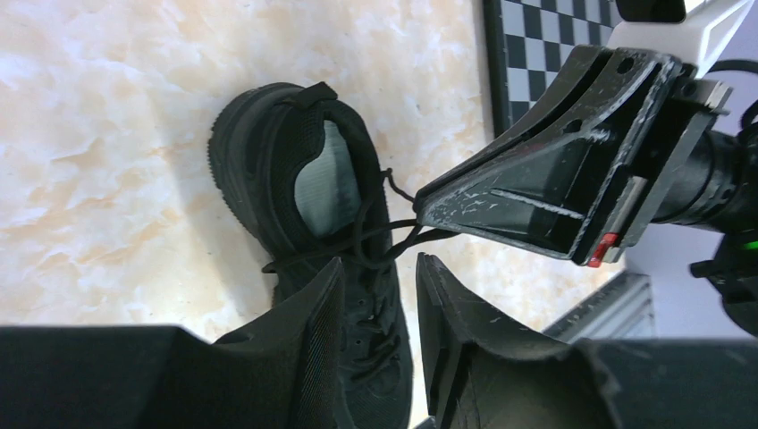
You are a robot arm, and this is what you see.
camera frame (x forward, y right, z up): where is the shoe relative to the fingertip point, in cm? [5.3, -5.2, 4.1]
